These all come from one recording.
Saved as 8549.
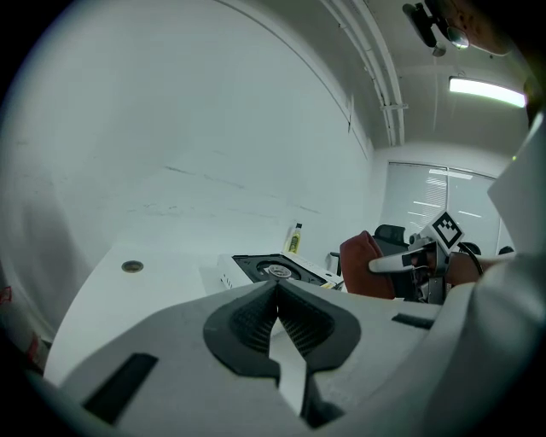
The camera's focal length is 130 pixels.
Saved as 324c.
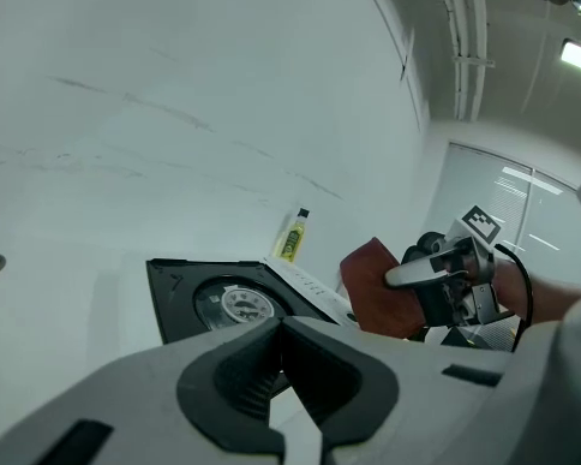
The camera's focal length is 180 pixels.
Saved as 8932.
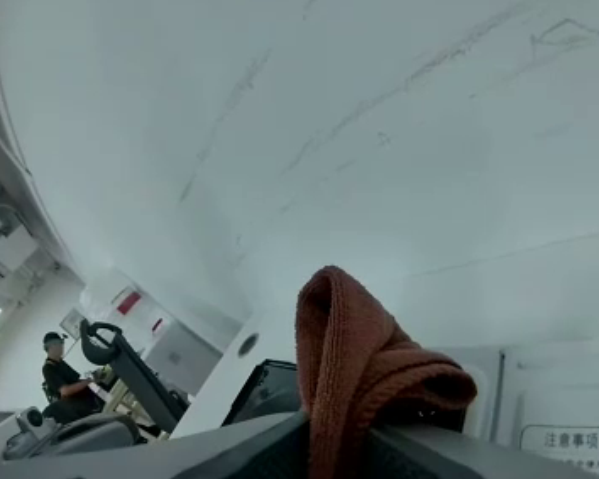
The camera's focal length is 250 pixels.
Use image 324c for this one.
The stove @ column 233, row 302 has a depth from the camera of 210 mm.
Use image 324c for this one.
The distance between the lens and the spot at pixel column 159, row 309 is 147 mm.
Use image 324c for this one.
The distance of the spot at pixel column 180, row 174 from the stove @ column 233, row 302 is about 314 mm.
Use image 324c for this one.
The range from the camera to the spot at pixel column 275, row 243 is 666 mm.
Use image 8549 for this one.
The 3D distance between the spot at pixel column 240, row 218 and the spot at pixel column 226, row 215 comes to 67 mm.
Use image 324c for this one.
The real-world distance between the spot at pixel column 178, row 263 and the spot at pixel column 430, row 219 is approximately 2588 mm.
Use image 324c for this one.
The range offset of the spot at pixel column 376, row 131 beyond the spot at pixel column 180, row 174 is 550 mm.
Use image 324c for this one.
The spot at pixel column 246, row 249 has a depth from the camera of 578 mm.
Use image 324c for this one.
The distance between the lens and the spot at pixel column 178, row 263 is 238 mm.
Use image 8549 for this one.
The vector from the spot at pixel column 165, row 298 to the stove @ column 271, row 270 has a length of 286 mm.
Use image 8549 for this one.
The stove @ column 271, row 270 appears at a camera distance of 356 mm.
